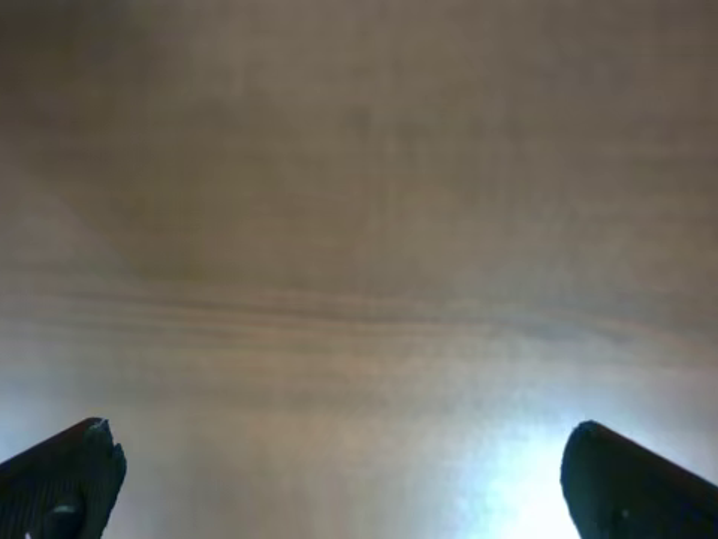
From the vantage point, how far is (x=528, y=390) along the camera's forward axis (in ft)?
1.19

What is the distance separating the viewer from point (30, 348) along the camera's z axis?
365 mm

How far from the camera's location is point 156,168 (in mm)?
360

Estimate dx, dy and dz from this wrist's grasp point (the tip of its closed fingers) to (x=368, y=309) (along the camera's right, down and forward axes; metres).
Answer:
(0.011, -0.005, 0.266)

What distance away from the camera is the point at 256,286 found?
1.185 ft

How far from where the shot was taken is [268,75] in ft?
1.17

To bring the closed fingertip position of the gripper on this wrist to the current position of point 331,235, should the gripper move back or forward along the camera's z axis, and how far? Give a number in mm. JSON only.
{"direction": "forward", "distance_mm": 265}

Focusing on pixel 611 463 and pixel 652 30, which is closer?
pixel 611 463

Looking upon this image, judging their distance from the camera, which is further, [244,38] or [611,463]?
[244,38]

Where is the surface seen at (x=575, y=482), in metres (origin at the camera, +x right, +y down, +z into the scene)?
(0.042, 0.041, 0.094)

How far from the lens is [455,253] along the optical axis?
359 mm

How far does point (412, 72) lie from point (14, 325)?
360mm

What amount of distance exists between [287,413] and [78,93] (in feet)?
0.95

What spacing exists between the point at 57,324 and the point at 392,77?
316 millimetres

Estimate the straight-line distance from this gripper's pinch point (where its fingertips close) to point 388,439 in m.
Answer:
0.29

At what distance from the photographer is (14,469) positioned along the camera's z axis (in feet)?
0.22

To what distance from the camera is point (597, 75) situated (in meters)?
0.35

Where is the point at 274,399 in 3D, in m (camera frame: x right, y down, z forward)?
(-0.064, 0.097, 0.364)

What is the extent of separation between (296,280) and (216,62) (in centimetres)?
17.4

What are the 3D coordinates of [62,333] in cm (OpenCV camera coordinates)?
(-22.9, 4.9, 36.4)

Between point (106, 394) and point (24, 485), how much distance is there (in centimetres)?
33.9

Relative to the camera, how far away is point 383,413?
0.36 metres

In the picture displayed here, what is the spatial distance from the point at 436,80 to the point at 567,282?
17.6 centimetres

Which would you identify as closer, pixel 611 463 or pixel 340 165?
pixel 611 463

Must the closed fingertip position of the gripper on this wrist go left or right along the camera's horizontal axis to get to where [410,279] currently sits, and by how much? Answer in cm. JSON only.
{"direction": "right", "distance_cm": 4.1}
